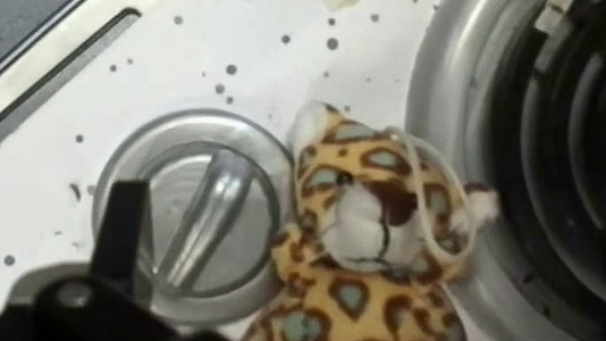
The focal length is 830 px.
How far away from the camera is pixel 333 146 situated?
0.197 m

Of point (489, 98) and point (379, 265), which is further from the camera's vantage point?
point (489, 98)

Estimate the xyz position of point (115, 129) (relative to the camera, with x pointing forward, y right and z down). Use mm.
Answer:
(208, -48, -11)

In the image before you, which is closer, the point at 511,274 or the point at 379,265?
the point at 379,265

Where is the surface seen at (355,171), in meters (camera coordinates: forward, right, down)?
(0.188, 0.012, 0.000)

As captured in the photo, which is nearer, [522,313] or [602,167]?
[602,167]

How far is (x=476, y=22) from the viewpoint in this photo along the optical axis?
20.6 centimetres

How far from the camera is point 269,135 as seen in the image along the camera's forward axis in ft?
0.690

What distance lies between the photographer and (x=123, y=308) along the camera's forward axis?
0.117 m

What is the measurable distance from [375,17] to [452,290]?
0.072 metres

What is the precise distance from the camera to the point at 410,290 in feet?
0.612

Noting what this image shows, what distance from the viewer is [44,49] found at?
32.9cm

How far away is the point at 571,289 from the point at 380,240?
59 millimetres

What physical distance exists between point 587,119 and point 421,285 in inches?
2.36

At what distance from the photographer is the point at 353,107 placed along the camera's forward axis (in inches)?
8.48

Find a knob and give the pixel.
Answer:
(205, 217)

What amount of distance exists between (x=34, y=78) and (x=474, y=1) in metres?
0.192

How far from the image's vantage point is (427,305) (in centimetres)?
18.4
